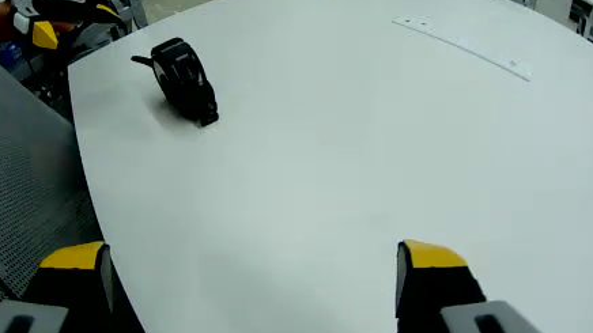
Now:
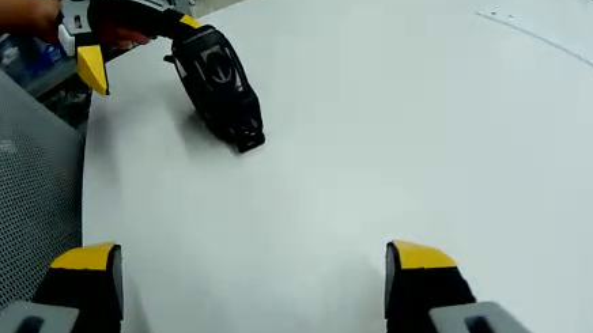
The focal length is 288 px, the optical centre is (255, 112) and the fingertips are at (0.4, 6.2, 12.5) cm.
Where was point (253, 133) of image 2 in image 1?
[211, 113]
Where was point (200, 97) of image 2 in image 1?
[173, 90]
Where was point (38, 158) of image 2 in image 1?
[40, 143]
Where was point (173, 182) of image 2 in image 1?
[147, 158]
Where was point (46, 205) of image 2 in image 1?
[52, 184]
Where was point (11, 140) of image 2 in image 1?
[18, 127]
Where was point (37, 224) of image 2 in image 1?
[49, 196]
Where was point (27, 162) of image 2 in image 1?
[32, 146]
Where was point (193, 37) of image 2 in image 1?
[168, 47]
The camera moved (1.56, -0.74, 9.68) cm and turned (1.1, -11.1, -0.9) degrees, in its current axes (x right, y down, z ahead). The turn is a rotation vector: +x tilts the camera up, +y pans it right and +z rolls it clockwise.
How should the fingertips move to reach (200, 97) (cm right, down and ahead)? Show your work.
Match in image 1: (173, 90)
Lens distortion: small
With the camera's turn undone = (173, 90) rotated by (-1.1, 11.1, 0.9) degrees = (231, 95)
Disparity in x = 231 - 200 = 31 px
Pixels from centre = 231 - 255 = -24 px
Depth = (focal length × move right - pixels from centre × move ahead) / disparity = (288 × 1.56 - (-24) × 9.68) / 31 = (449.28 - (-232.32)) / 31 = 681.6 / 31 = 22.0 cm
Right of the camera = (x - centre x) × depth / focal length = (200 - 255) × 22.0 / 288 = -4.2 cm
Down from the camera = (y - centre y) × depth / focal length = (97 - 112) × 22.0 / 288 = -1.1 cm
Offset = (right, down, depth) - fingertips = (-4.2, -1.1, 22.0) - (0.4, 6.2, 12.5) = (-4.6, -7.3, 9.5) cm
Would the fingertips close on that exact spot? no
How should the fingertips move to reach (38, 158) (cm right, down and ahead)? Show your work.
Match in image 1: (40, 143)
Lens distortion: large, but it has little effect on this depth
With the camera's turn undone = (40, 143) rotated by (-1.1, 11.1, 0.9) degrees = (116, 142)
Disparity in x = 116 - 38 = 78 px
Pixels from centre = 116 - 255 = -139 px
Depth = (focal length × move right - pixels from centre × move ahead) / disparity = (288 × 1.56 - (-139) × 9.68) / 78 = (449.28 - (-1345.52)) / 78 = 1794.8 / 78 = 23.0 cm
Right of the camera ≈ -22.0 cm
Down from the camera ≈ 4.7 cm
Offset = (right, down, depth) - fingertips = (-22.0, 4.7, 23.0) - (0.4, 6.2, 12.5) = (-22.4, -1.5, 10.5) cm
Would the fingertips close on that exact spot? no
